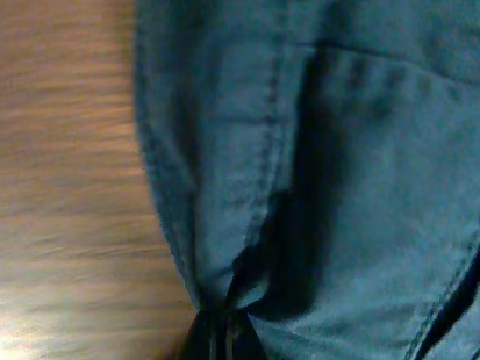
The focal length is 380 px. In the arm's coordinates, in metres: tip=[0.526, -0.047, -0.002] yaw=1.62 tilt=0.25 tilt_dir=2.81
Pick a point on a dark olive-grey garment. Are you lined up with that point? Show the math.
Dark olive-grey garment: pixel (367, 134)
Going straight down, the gripper lands at: (218, 308)
Offset right in the picture ~ 0.040 m
Offset up in the picture ~ 0.048 m
Picture right, in the arm's axes = (cos(yaw), sin(yaw)) = (cos(1.62), sin(1.62)) = (-0.049, 0.999)
Picture up, in the arm's axes = (-sin(yaw), cos(yaw)) = (-0.999, -0.049)
Move = offset right * picture right + offset up * picture up = 0.040 * (-0.049, 0.999) + 0.048 * (-0.999, -0.049) = (-0.050, 0.038) m
New position = tip + move = (0.526, -0.047) + (-0.050, 0.038) = (0.476, -0.009) m
Length of the move = sqrt((-0.050)**2 + 0.038**2) = 0.063 m
Lined up (within 0.02 m)? 0.063 >= 0.02, so no
